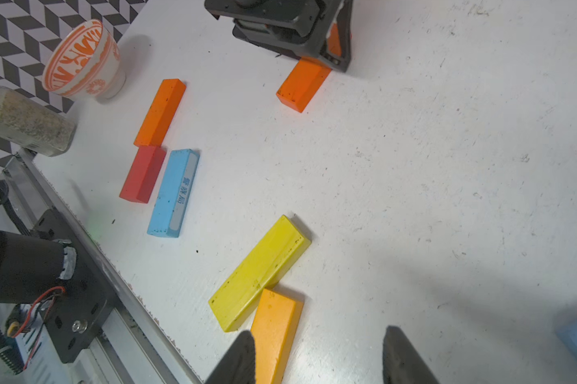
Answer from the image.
Q1. Estimate the left/right move needed to align the gripper with the yellow block located at 259,273. (in inches)
A1. left by 1.3 inches

Q2. By how much, and which way, is the amber block located at 276,341 off to the side of the gripper (inches)?
A2. left by 0.8 inches

